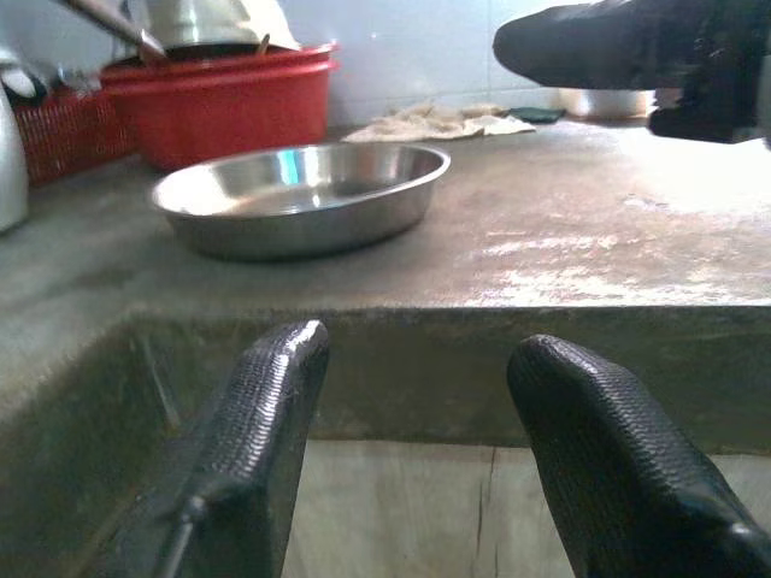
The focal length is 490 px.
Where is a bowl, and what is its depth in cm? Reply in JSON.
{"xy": [389, 192], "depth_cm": 24.7}
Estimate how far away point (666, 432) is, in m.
0.064
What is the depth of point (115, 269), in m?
0.276
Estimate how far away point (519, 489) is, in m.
0.268
